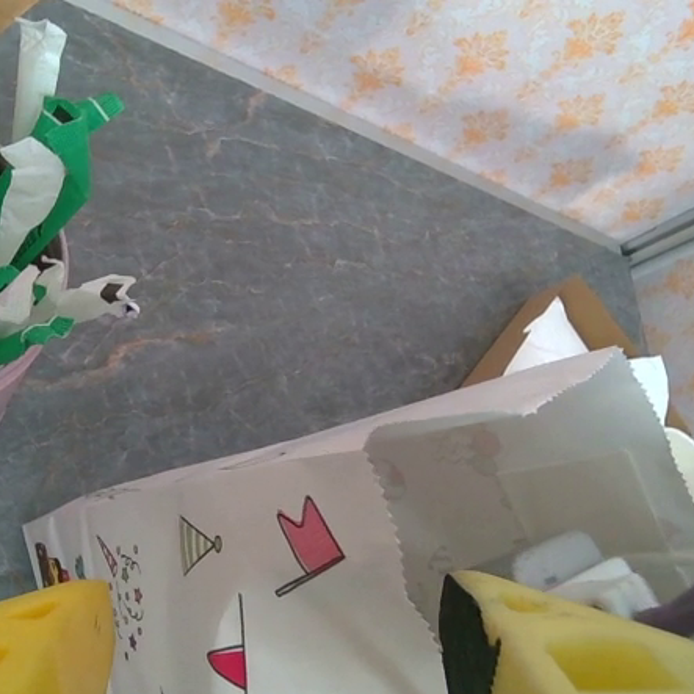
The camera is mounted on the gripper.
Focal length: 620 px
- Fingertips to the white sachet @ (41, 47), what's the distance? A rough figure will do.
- roughly 0.18 m
